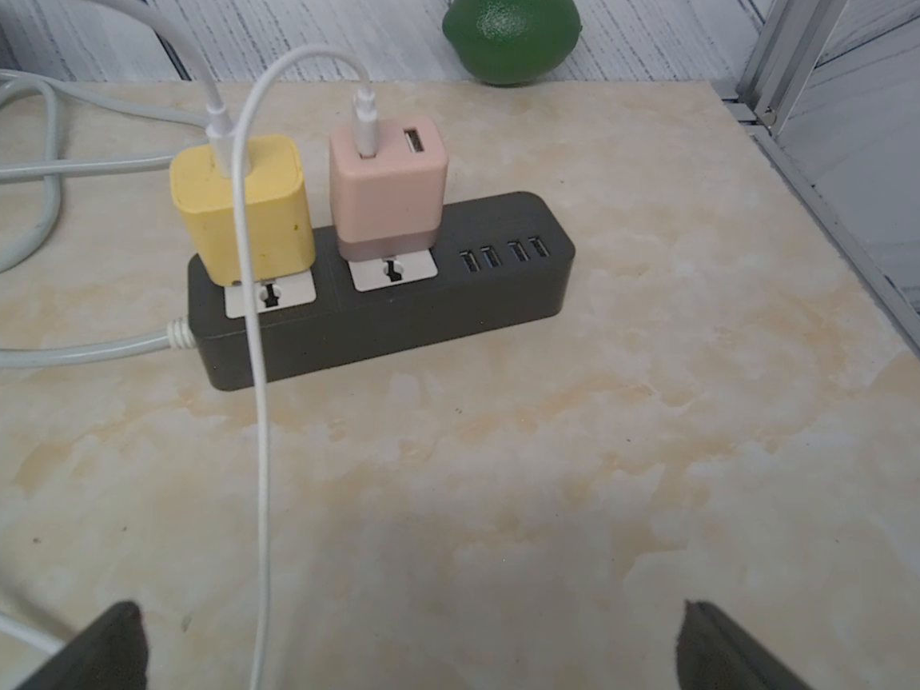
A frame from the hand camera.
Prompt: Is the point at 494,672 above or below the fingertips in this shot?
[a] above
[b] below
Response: b

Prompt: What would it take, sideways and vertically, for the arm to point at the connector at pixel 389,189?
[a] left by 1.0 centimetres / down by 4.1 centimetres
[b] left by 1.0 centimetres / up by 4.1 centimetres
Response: b

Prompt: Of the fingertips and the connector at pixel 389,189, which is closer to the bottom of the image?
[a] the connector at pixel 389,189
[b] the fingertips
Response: b

